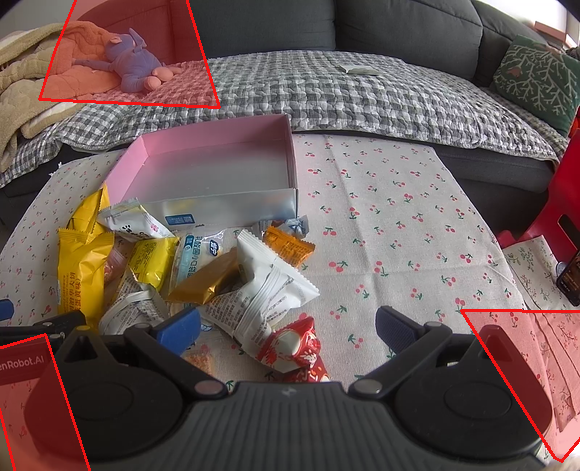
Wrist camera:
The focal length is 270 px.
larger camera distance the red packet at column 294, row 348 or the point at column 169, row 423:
red packet at column 294, row 348
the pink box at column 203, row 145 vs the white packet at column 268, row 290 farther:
pink box
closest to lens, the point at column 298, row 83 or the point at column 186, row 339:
point at column 186, row 339
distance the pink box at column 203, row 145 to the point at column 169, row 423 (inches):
17.0
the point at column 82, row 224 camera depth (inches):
8.2
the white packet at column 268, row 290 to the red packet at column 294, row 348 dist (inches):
1.7
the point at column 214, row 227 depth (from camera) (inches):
11.0
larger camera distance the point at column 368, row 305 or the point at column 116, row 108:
point at column 116, row 108
